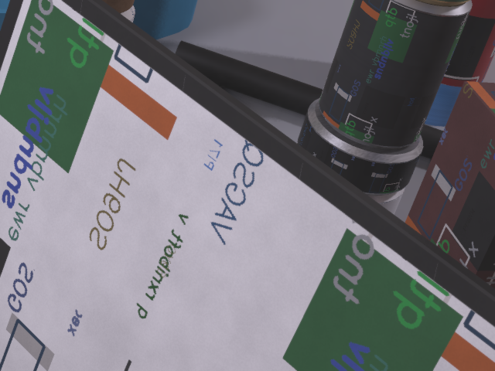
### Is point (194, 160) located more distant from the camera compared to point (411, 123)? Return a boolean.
False

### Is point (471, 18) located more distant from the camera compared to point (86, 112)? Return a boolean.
True

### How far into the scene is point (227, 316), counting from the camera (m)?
About 0.502m.

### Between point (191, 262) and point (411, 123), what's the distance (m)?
About 0.322m.

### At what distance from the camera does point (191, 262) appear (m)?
About 0.512m.

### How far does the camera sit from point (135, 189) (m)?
About 0.527m.

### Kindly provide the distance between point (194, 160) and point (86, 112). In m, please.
About 0.067m.

